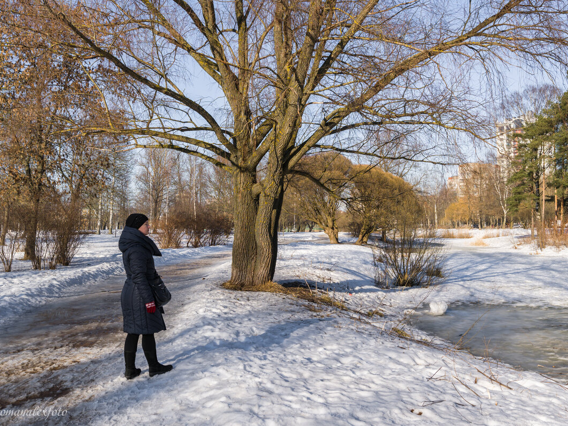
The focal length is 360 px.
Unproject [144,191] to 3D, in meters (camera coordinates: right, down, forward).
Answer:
(-16.01, -2.45, 42.14)

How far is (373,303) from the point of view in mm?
9555

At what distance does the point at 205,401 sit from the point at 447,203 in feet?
222

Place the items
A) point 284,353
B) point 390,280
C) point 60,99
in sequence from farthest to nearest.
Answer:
point 390,280 > point 60,99 > point 284,353

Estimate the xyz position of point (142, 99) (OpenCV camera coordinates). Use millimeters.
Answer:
(-2568, -2056, 6659)

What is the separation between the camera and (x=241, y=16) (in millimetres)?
8084

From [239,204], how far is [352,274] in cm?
638

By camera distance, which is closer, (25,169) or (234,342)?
(234,342)

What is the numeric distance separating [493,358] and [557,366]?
86cm

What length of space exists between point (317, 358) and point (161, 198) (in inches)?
1524

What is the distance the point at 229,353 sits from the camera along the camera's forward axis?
445cm

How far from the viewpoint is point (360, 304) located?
889 centimetres

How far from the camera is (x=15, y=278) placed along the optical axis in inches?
372

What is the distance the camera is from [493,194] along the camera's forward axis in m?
52.7

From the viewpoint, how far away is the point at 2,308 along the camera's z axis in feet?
22.9

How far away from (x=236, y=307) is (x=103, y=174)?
431 inches

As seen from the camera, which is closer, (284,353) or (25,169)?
(284,353)

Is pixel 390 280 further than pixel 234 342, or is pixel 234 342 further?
pixel 390 280

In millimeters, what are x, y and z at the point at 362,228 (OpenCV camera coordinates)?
(5767, 1180, 26561)

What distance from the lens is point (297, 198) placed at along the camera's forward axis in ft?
84.6

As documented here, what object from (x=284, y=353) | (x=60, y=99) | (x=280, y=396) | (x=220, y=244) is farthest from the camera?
(x=220, y=244)

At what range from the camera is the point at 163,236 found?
2174 cm

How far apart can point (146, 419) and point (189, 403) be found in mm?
364
